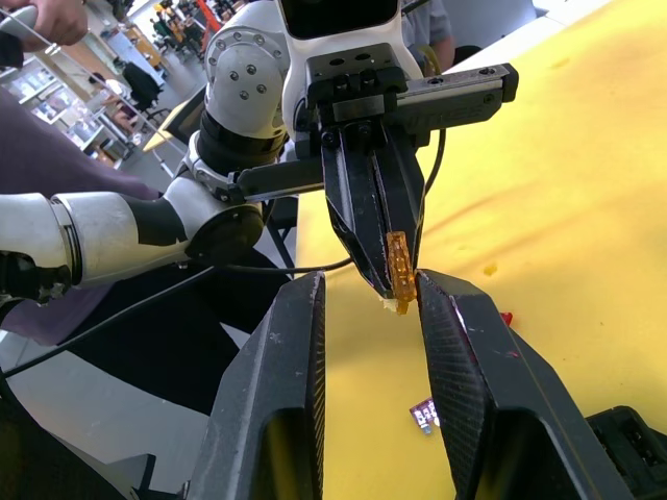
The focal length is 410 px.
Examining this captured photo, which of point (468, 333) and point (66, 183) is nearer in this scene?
point (468, 333)

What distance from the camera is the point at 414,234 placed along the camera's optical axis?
119 millimetres

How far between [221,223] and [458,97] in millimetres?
211

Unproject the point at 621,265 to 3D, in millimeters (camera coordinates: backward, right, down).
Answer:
(-258, 189, 14)

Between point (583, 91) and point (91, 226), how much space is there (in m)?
0.46

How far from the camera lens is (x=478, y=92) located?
0.15m

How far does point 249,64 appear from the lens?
9.12 inches

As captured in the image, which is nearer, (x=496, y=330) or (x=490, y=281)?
(x=496, y=330)

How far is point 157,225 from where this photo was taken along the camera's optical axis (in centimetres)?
29.7

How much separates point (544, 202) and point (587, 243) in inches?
2.25

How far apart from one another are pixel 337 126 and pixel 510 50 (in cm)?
54.8

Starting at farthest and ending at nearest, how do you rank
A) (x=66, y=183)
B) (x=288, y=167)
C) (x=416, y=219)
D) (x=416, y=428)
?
(x=66, y=183) → (x=416, y=428) → (x=288, y=167) → (x=416, y=219)

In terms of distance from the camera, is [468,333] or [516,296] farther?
[516,296]

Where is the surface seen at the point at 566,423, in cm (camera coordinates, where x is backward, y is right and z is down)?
(-5.7, 3.4, 2.6)

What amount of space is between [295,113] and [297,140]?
0.01 metres

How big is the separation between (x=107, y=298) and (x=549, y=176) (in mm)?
603

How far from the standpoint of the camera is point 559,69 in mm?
453

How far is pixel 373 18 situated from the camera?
0.15 meters

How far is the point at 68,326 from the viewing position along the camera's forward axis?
59.8 centimetres

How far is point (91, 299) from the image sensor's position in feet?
1.96

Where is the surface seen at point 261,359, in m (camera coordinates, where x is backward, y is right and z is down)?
(-0.065, -0.011, 0.019)

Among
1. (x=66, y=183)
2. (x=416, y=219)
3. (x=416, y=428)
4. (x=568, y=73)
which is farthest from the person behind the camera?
(x=66, y=183)

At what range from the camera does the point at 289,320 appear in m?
0.07
